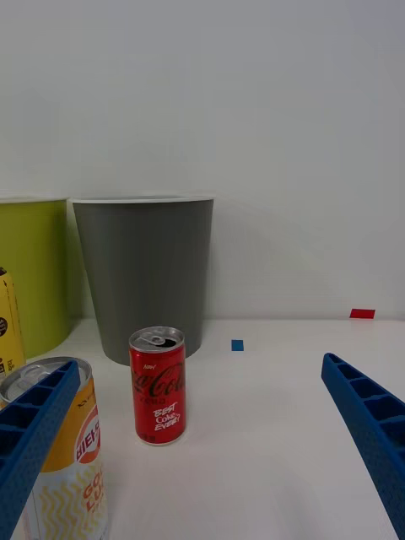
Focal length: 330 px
At its longest, the small red aluminium can measures roughly 11.3 cm.
To fit around the small red aluminium can, the fingers should spread 5.1 cm.
Looking through the camera, the small red aluminium can is about 30.3 cm away.
